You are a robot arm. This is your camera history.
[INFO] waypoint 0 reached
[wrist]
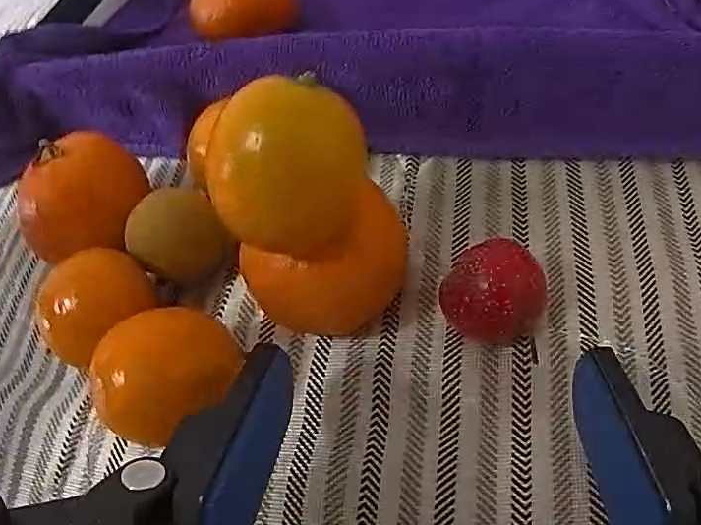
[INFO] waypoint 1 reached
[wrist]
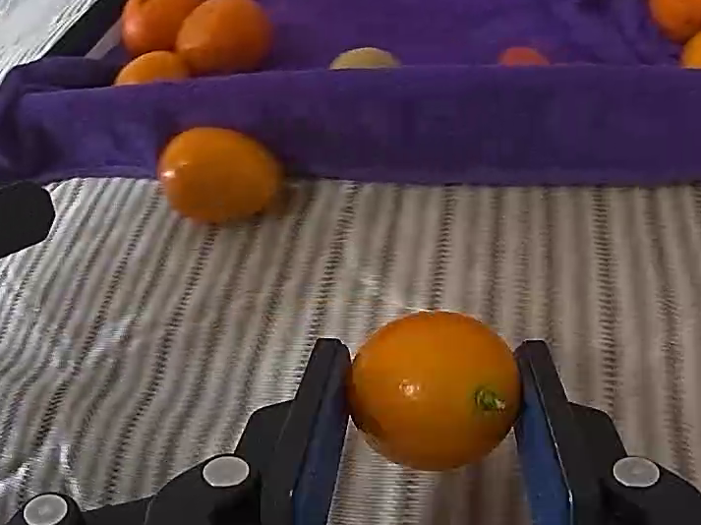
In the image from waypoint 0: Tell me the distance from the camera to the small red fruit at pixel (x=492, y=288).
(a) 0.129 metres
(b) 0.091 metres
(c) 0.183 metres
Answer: a
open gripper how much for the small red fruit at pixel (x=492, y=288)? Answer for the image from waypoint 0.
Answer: 0.024 metres
